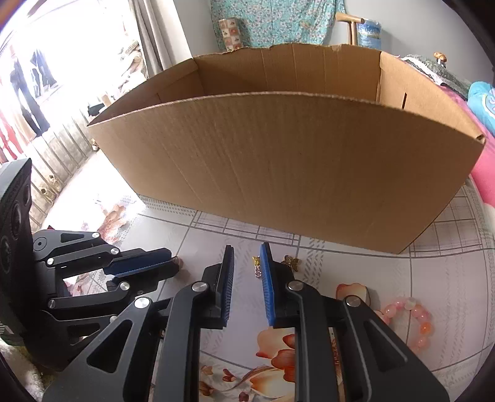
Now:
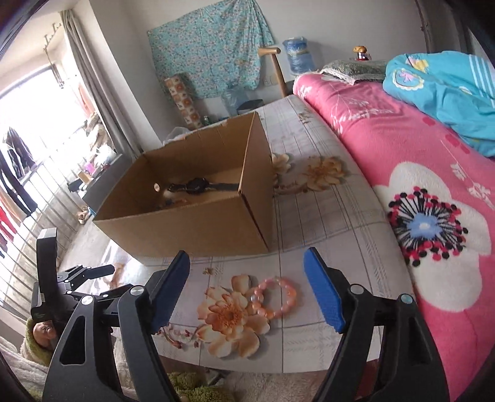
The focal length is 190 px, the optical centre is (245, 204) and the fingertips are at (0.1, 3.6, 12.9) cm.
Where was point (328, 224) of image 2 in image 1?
[463, 233]
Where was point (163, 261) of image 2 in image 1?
[193, 219]
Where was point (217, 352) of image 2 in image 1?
out of view
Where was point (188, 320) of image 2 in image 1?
[234, 351]
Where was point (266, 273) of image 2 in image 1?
[391, 290]
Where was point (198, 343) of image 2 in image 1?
[248, 397]
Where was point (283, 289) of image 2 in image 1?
[414, 321]
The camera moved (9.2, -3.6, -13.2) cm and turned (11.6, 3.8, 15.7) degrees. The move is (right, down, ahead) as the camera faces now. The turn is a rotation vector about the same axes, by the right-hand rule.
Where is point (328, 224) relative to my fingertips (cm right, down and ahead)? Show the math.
Same point in image 1: (463, 233)
Lens distortion: too large to triangulate
Depth by eye: about 22.7 cm
Right of the camera: about 10.6 cm
Down from the camera: about 2.6 cm
From the fingertips = (right, down, depth) - fingertips = (10.6, 2.6, 22.7) - (0.1, 3.6, 12.9) = (10.5, -1.0, 9.8) cm
Would closing now pinch that exact spot? no
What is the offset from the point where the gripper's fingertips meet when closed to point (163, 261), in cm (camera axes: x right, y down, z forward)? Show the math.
Same point in image 1: (193, 219)
Lens distortion: too large to triangulate
Depth by eye: about 29.7 cm
Right of the camera: about -14.2 cm
Down from the camera: about 9.9 cm
From the fingertips = (right, down, depth) - fingertips = (-14.2, 9.9, 29.7) - (0.1, 3.6, 12.9) = (-14.3, 6.3, 16.8) cm
Would closing now pinch that exact spot? no
